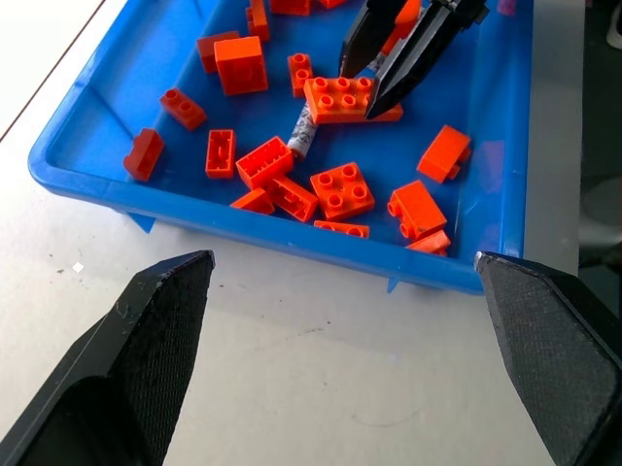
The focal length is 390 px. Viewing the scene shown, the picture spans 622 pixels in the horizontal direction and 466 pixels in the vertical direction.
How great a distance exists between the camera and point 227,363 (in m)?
0.200

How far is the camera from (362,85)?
24.1cm

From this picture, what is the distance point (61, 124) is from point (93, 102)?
0.076ft

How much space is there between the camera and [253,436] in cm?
18.5

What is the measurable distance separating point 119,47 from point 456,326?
24.1 centimetres

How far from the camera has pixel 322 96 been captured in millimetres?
233

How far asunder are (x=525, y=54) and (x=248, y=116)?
0.167m

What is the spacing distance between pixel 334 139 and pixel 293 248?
10.4cm

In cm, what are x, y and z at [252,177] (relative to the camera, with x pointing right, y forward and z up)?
(-3.3, 21.4, 3.3)

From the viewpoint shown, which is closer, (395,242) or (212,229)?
(212,229)

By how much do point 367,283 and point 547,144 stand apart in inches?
6.17

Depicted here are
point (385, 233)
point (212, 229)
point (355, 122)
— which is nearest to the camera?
point (212, 229)

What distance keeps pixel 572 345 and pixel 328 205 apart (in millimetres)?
160

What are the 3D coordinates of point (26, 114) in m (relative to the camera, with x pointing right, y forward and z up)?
(-0.190, 0.252, 0.082)

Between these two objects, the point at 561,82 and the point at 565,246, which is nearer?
the point at 565,246

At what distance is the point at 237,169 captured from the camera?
22.1 cm

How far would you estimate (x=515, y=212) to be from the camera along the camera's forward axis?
0.554 ft

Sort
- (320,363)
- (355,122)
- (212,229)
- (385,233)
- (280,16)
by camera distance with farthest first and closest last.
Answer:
(280,16) → (355,122) → (385,233) → (320,363) → (212,229)

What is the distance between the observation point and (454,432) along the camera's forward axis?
0.186 meters

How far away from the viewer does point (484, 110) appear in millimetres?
234

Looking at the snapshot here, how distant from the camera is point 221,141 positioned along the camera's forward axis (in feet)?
0.775

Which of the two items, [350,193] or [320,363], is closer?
[320,363]

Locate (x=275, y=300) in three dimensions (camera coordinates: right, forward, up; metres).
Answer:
(-0.020, 0.214, -0.036)
